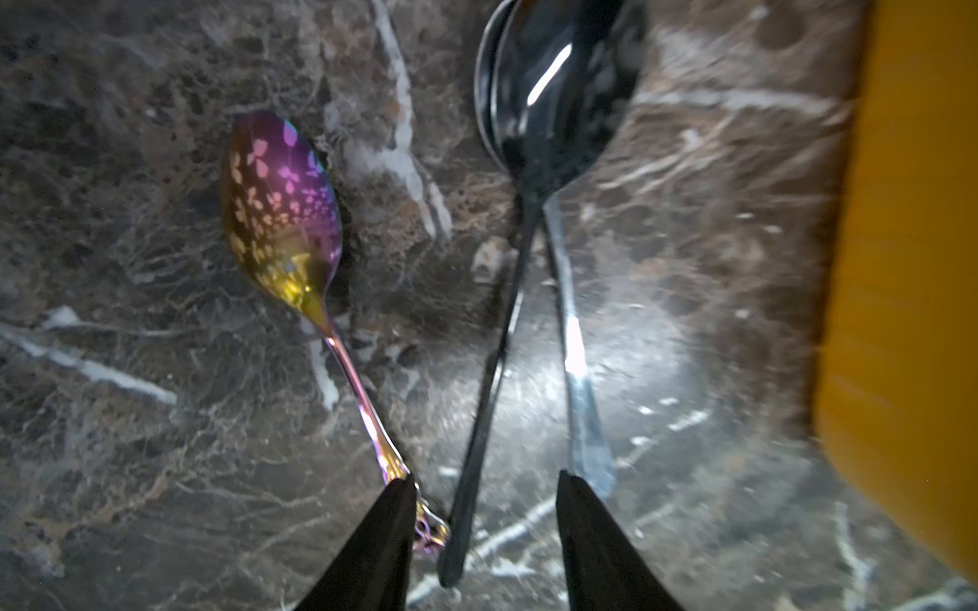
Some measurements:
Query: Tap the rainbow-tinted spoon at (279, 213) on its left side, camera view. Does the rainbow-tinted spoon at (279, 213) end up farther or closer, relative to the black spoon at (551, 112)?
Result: closer
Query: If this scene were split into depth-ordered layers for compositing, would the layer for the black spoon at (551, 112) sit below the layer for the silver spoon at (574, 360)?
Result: no
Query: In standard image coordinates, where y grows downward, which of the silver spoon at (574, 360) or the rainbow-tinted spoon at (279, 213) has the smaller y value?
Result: the rainbow-tinted spoon
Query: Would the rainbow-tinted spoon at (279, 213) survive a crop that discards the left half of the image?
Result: no
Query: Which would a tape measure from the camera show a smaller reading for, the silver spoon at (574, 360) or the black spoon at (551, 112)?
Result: the black spoon
